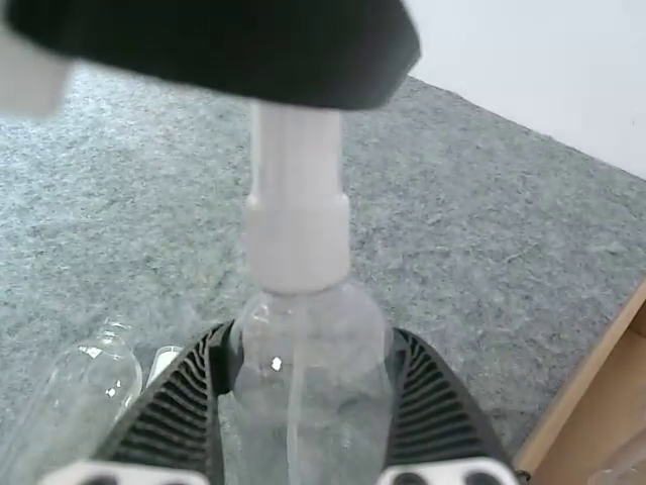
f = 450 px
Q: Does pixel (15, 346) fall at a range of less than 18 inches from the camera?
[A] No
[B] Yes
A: [B]
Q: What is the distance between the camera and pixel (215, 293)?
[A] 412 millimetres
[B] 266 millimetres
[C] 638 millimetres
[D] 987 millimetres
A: [B]
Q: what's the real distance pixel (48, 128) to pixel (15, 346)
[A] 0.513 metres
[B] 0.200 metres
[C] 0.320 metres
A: [B]
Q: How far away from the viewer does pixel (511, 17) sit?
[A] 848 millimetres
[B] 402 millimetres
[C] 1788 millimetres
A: [B]
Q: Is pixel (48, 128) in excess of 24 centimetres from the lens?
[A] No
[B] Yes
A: [B]
